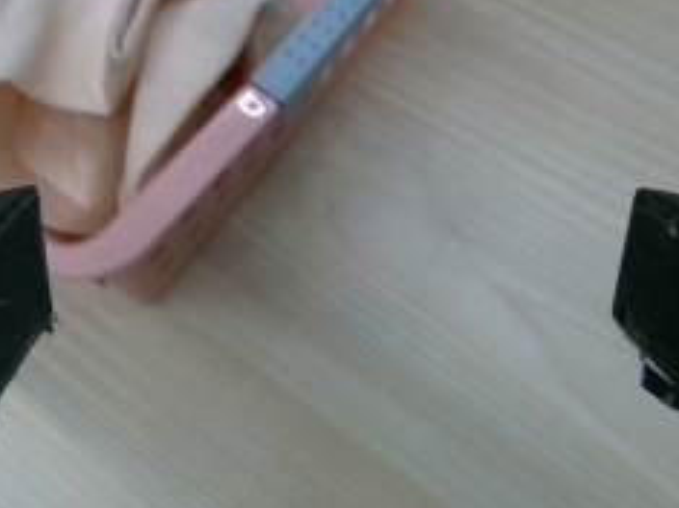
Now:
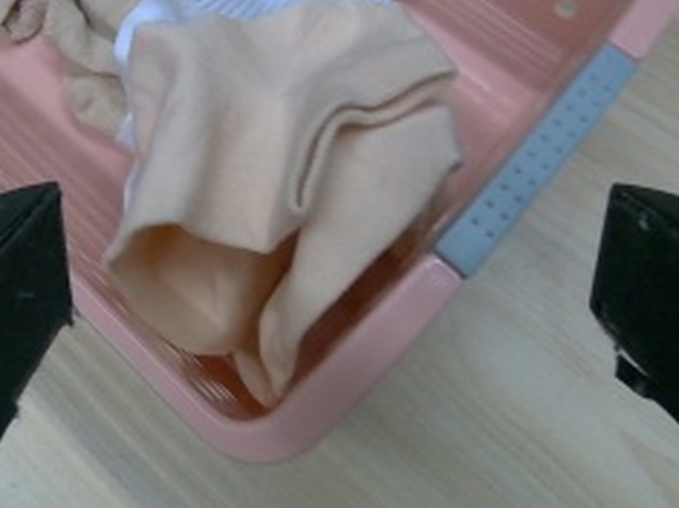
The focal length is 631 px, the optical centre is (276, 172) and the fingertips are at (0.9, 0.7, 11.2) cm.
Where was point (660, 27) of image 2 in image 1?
out of view
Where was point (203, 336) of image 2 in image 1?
[66, 213]
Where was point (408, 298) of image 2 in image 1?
[226, 125]
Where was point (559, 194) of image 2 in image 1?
[421, 76]
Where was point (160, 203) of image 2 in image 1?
out of view
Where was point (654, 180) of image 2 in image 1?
[520, 60]
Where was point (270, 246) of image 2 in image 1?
[108, 107]
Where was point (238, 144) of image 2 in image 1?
[79, 25]
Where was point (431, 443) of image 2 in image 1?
[314, 312]
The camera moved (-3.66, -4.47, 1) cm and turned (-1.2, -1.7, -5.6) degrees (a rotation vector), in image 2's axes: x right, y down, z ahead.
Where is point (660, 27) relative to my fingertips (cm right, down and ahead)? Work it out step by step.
Match in image 1: out of view, so can't triangulate
Depth by eye ≈ 17.2 cm
Right of the camera = (x − centre x) × depth / focal length = (660 − 276) × 17.2 / 631 = 10.5 cm
Down from the camera = (y − centre y) × depth / focal length = (27 − 172) × 17.2 / 631 = -4.0 cm
Offset = (right, down, depth) − fingertips = (10.5, -4.0, 17.2) − (0.9, 0.7, 11.2) = (9.6, -4.7, 6.0) cm
Would closing now pinch that exact spot? no
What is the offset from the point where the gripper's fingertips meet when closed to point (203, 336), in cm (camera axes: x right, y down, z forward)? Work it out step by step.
Match in image 1: (66, 213)
Lens distortion: small
Corrected for the turn = (66, 213) rotated by (1.2, 1.7, 5.6) degrees = (84, 180)
Parallax in y = 180 − 336 = -156 px
Pixels from centre = 180 − 172 = 8 px
Depth = (focal length × move down − pixels from centre × move ahead) / parallax = (631 × (-4.47) − 8 × 1) / (-156) = (-2820.57 − 8) / (-156) = -2828.57 / (-156) = 18.1 cm
Right of the camera = (x − centre x) × depth / focal length = (203 − 276) × 18.1 / 631 = -2.1 cm
Down from the camera = (y − centre y) × depth / focal length = (336 − 172) × 18.1 / 631 = 4.7 cm
Offset = (right, down, depth) − fingertips = (-2.1, 4.7, 18.1) − (0.9, 0.7, 11.2) = (-3.0, 4.0, 6.9) cm
Would closing now pinch that exact spot? no
